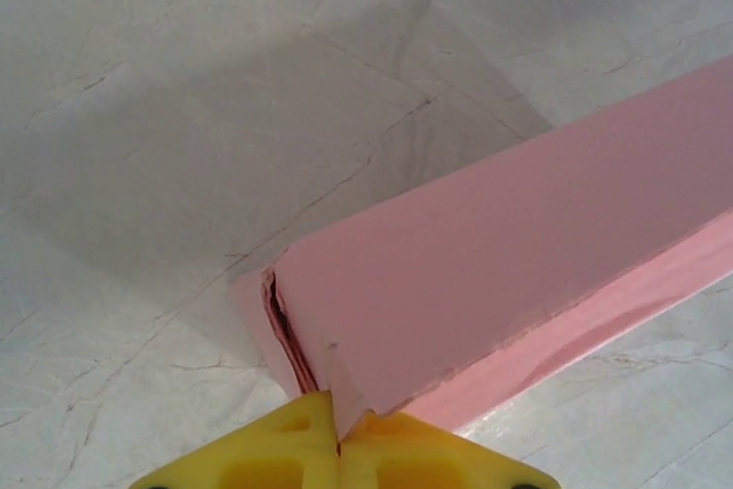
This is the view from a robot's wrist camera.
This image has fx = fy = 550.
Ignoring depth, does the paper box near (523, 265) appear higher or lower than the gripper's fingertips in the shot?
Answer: higher
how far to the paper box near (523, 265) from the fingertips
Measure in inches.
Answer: 1.7
